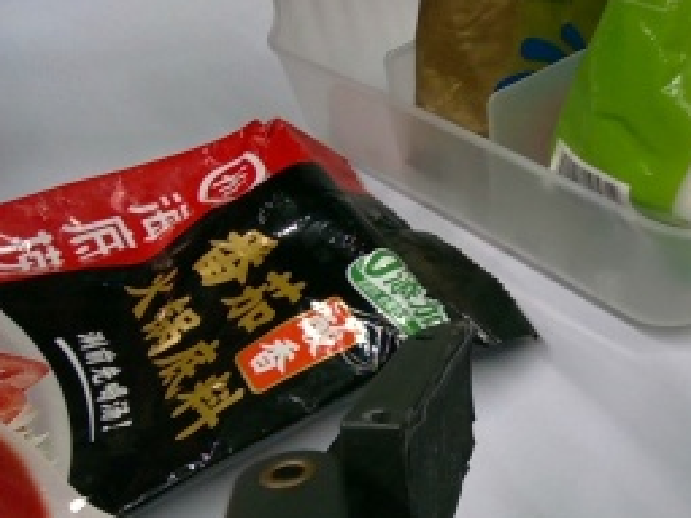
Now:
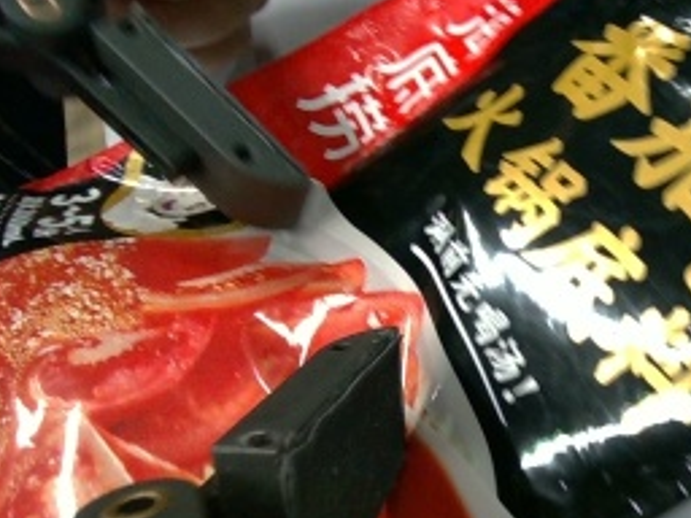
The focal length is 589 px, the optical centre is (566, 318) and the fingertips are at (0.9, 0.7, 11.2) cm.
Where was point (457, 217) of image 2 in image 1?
[113, 337]
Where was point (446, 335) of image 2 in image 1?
[71, 393]
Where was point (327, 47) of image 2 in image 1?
[15, 209]
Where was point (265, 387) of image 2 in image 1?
out of view
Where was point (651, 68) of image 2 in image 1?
[252, 261]
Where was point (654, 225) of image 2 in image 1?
[228, 335]
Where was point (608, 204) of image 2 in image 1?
[209, 329]
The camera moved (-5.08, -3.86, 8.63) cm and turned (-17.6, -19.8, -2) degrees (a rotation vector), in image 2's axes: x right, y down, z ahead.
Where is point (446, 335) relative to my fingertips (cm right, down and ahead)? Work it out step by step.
Match in image 1: (71, 393)
Lens distortion: small
With the camera's turn undone = (71, 393) rotated by (17.6, 19.8, 2) degrees = (347, 201)
Parallax in y = 201 - 335 = -134 px
Pixels from centre = 201 - 318 = -117 px
Depth = (focal length · move down - pixels from centre · move ahead) / parallax = (589 · (-3.86) - (-117) · 8.63) / (-134) = (-2273.54 - (-1009.71)) / (-134) = -1263.83 / (-134) = 9.4 cm
Right of the camera = (x - centre x) · depth / focal length = (446 - 566) · 9.4 / 589 = -1.9 cm
Down from the camera = (y - centre y) · depth / focal length = (335 - 318) · 9.4 / 589 = 0.3 cm
From the fingertips = (right, down, depth) - fingertips = (-1.9, 0.3, 9.4) - (0.9, 0.7, 11.2) = (-2.8, -0.4, -1.8) cm
Between the fingers? maybe
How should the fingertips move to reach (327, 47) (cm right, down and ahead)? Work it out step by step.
Match in image 1: (15, 209)
Lens distortion: too large to triangulate
Estimated depth ≈ 13.6 cm
Right of the camera = (x - centre x) · depth / focal length = (327 - 566) · 13.6 / 589 = -5.5 cm
Down from the camera = (y - centre y) · depth / focal length = (47 - 318) · 13.6 / 589 = -6.3 cm
From the fingertips = (right, down, depth) - fingertips = (-5.5, -6.3, 13.6) - (0.9, 0.7, 11.2) = (-6.4, -7.0, 2.4) cm
Between the fingers? no
